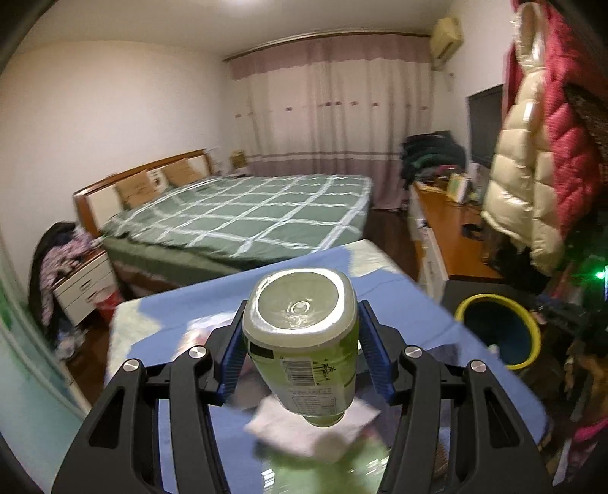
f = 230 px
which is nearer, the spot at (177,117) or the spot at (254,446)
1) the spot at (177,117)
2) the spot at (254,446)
2
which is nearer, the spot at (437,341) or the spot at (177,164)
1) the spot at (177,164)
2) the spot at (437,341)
2
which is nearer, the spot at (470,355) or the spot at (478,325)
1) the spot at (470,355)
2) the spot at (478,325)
1
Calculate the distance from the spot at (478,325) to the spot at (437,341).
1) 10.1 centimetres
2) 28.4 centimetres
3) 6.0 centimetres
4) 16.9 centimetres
2
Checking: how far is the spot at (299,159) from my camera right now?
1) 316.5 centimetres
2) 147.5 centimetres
1
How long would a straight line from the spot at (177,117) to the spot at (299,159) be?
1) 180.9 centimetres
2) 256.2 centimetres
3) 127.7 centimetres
1
